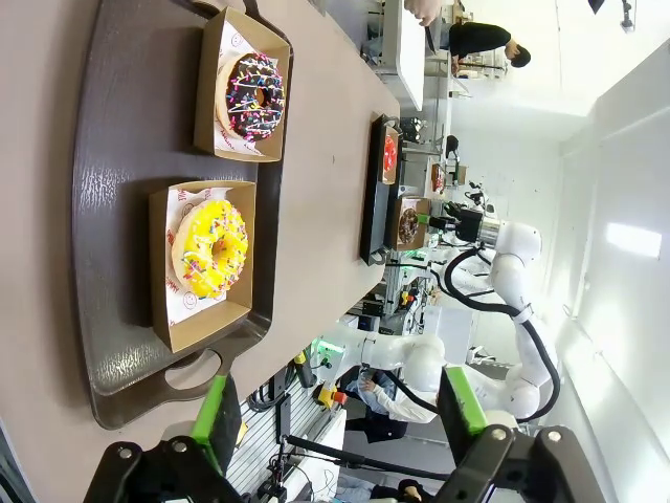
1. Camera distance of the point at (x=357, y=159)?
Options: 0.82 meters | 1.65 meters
0.82 meters
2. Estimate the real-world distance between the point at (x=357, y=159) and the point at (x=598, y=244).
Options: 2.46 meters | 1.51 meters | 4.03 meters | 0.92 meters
4.03 meters
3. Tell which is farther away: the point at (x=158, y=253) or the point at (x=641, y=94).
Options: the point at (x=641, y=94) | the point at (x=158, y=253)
the point at (x=641, y=94)
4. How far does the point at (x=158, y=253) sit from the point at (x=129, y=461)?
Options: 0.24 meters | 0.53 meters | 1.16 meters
0.24 meters
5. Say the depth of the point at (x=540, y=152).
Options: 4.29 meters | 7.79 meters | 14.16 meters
4.29 meters
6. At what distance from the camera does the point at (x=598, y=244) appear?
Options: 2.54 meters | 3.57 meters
3.57 meters
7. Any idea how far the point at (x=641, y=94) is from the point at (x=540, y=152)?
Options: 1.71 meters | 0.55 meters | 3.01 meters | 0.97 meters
1.71 meters
